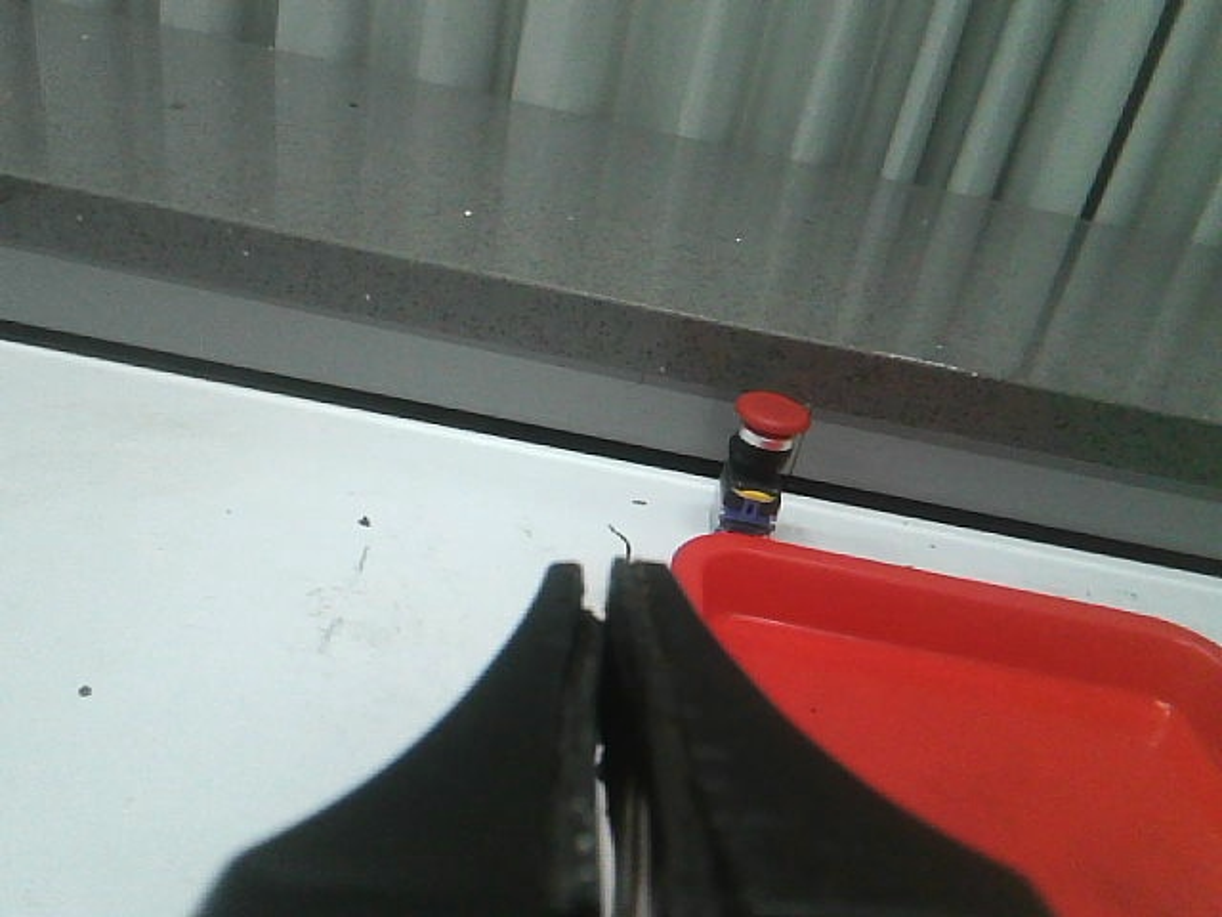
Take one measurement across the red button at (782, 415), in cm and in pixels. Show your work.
Physical size ≈ 3.7 cm
Opposite edges: (739, 415), (810, 415)
Apparent size = 810 - 739 = 71 px
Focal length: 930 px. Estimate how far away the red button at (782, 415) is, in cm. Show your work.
Distance from the camera = focal length · physical size / apparent size = 930 · 3.7 / 71 = 48.5 cm
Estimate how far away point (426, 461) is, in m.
0.511
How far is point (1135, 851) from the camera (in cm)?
34.5
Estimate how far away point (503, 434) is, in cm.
55.9
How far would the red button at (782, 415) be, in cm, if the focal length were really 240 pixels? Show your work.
Distance from the camera = focal length · physical size / apparent size = 240 · 3.7 / 71 = 12.5 cm
